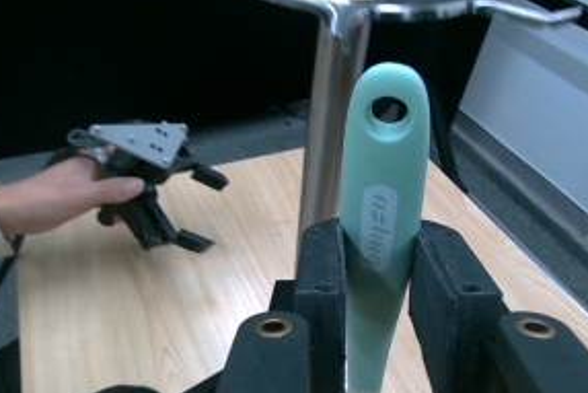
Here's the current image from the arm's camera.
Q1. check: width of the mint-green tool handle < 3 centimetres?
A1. Yep.

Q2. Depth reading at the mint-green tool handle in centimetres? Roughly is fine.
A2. 9 centimetres.

